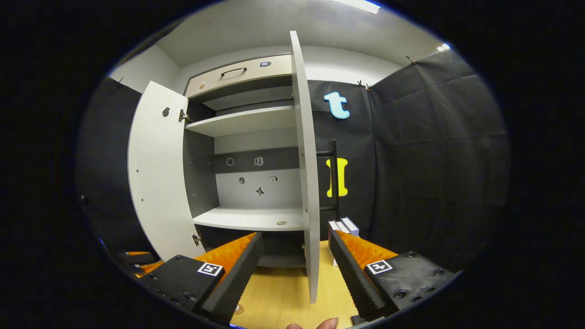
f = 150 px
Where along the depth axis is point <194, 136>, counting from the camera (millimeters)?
529 millimeters

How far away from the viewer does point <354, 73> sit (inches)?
40.6 inches

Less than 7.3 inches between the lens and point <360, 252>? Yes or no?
yes

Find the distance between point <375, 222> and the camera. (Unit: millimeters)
1005 millimeters

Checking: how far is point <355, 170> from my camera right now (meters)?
1.011 meters

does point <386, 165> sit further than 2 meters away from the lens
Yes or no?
no

